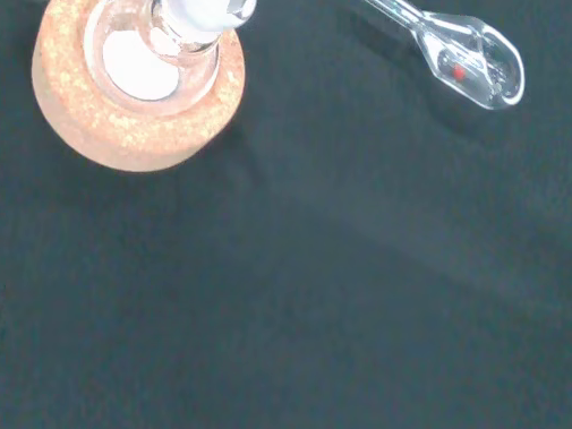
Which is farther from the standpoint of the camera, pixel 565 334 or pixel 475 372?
pixel 565 334

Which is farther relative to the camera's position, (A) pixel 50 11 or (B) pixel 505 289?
(B) pixel 505 289

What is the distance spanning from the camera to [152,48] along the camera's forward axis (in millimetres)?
254

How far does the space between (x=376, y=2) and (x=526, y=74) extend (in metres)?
0.106

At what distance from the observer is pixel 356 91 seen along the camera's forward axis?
34.2 centimetres

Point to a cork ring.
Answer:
(135, 138)

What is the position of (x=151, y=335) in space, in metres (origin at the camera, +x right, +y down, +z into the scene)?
(-0.053, 0.048, 0.277)

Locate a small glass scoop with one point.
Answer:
(460, 46)

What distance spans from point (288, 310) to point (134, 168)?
0.296 feet

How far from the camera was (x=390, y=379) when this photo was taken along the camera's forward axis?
32.0cm

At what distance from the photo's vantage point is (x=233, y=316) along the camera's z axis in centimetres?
29.3

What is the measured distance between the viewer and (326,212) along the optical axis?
32.2cm

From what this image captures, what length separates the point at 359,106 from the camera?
1.119ft

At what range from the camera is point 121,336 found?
27.2cm

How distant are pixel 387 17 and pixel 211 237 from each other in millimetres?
155

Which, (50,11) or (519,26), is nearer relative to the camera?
(50,11)

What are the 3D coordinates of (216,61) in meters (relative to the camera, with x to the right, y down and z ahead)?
(-0.027, -0.060, 0.271)

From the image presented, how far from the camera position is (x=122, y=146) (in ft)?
0.852
